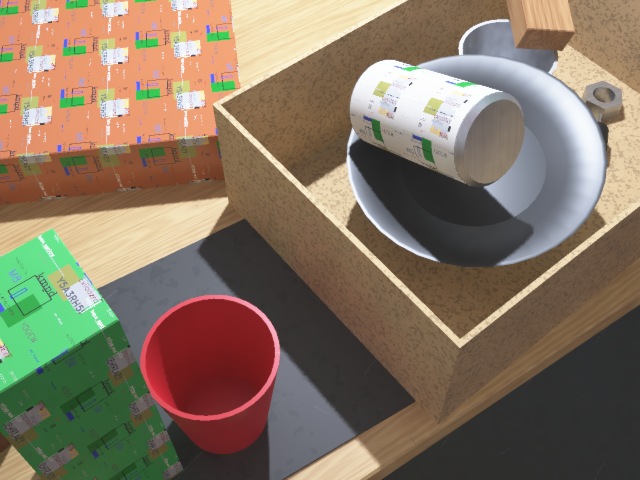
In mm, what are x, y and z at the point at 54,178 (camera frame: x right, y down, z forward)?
(-223, -52, 677)

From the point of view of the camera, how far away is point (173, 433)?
575mm

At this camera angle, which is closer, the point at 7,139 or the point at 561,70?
the point at 7,139

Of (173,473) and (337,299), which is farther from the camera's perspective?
(337,299)

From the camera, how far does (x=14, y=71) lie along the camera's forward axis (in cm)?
70.7

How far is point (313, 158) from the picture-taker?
0.720m

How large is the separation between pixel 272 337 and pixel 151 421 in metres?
0.091

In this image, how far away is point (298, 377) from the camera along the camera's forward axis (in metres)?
0.599

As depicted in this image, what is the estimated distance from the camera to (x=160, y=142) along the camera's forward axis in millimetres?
660

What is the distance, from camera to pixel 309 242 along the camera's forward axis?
0.590 m

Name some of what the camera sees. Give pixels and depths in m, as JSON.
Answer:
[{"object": "plate", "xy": [502, 209], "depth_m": 0.610}, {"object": "can", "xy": [438, 121], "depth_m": 0.536}]

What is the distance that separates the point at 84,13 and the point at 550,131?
43.6 cm

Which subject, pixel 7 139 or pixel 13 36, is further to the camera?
pixel 13 36

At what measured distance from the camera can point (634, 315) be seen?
5.554ft

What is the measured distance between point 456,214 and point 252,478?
0.244m

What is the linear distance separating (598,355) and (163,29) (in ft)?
4.022

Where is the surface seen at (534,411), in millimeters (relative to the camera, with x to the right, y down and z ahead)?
(419, 335, 1572)

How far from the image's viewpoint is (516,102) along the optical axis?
1.776 feet
